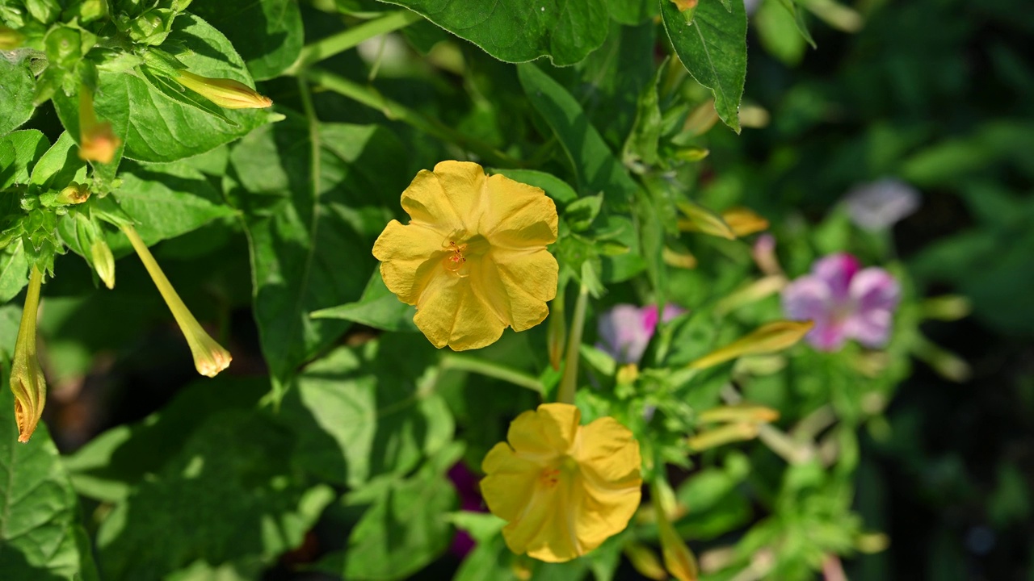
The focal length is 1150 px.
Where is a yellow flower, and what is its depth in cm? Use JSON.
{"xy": [471, 254], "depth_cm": 20.5}
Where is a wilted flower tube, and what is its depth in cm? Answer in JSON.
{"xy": [27, 365], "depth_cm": 18.8}
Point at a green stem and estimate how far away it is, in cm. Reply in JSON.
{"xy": [407, 116], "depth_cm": 23.2}
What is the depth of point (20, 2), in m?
0.179
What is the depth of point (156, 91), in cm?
19.2
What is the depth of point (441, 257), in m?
0.202
